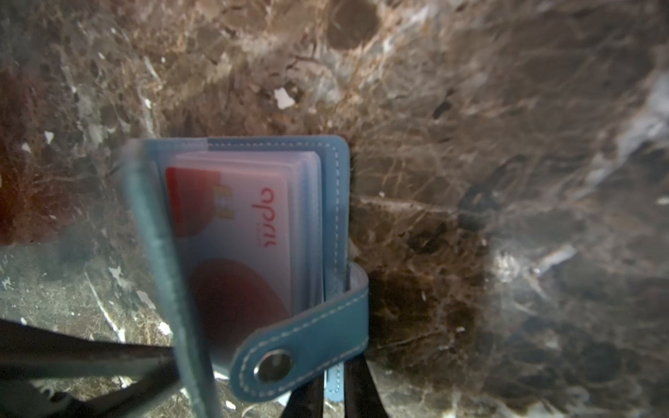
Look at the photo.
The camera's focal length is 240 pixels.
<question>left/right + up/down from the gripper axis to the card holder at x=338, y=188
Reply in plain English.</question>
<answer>It's 0.004 meters right and 0.059 meters up.</answer>
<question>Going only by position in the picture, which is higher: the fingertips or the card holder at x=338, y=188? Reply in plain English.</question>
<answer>The card holder at x=338, y=188 is higher in the picture.</answer>
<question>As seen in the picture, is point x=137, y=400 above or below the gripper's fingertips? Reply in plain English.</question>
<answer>Point x=137, y=400 appears below the gripper's fingertips in the picture.</answer>
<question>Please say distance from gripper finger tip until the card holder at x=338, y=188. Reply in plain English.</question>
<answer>Around 0.061 meters to the card holder at x=338, y=188.</answer>
